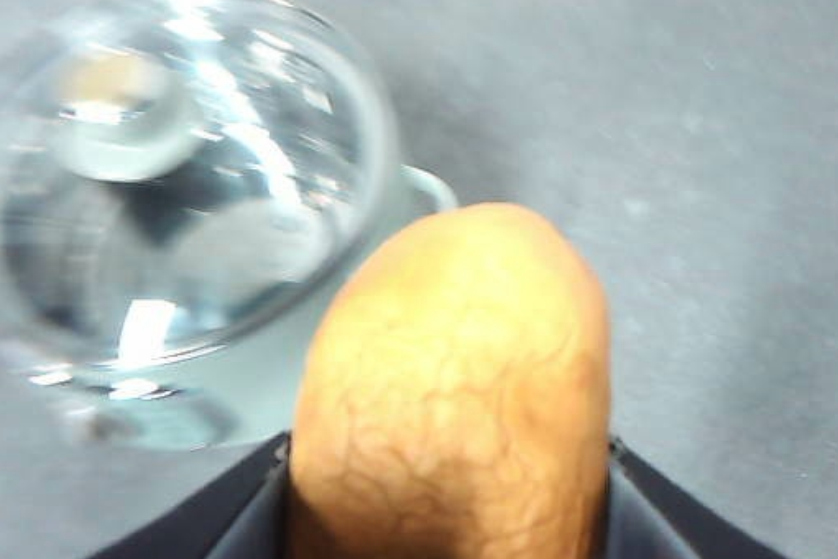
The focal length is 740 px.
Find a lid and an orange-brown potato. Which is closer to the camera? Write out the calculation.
Lid: pixel (222, 203), depth ≈ 49.8 cm
Orange-brown potato: pixel (449, 448), depth ≈ 9.4 cm
Compare the depths: 9.4 < 49.8
Answer: orange-brown potato
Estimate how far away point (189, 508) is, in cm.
9.7
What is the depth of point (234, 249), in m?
0.491
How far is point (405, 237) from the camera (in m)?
0.118
